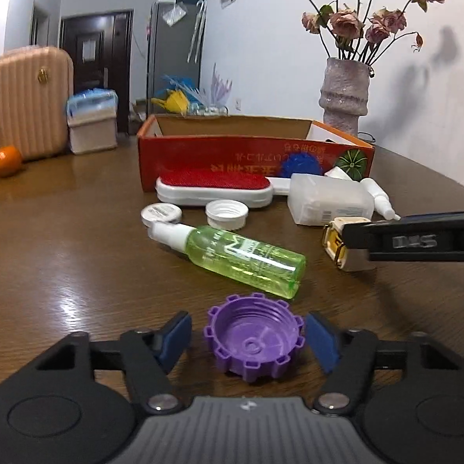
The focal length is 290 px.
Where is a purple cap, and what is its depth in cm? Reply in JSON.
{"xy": [254, 342], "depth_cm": 14.9}
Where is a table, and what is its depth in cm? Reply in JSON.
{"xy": [36, 258], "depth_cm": 20.7}
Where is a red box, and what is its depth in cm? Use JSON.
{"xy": [255, 160], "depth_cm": 35.1}
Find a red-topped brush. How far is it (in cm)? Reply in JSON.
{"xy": [214, 186], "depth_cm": 30.0}
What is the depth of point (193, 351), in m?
0.154
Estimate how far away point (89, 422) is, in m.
0.046
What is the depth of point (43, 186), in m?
0.346
